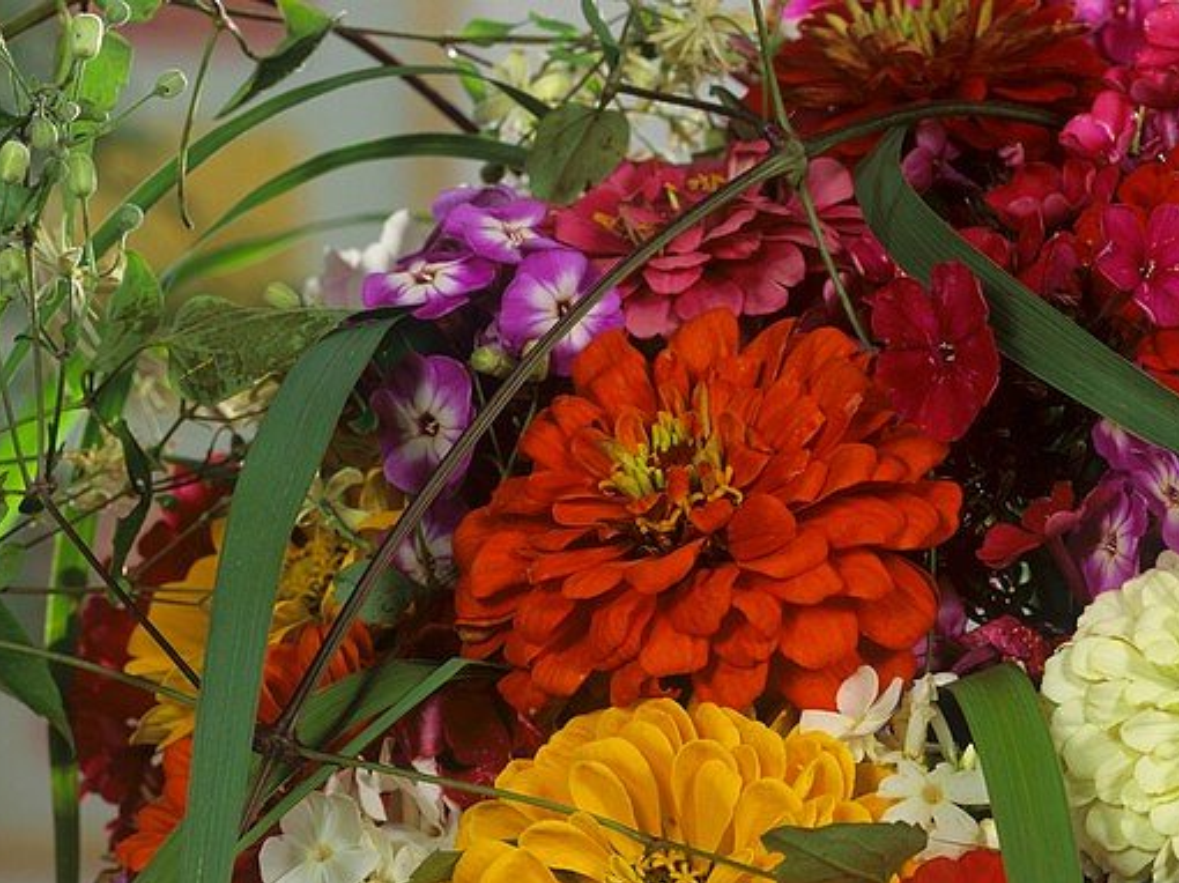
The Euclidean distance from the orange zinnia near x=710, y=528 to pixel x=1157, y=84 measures 108 millimeters.
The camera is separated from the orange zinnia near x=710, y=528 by 720 millimeters.
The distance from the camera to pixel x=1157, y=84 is 740 millimeters.
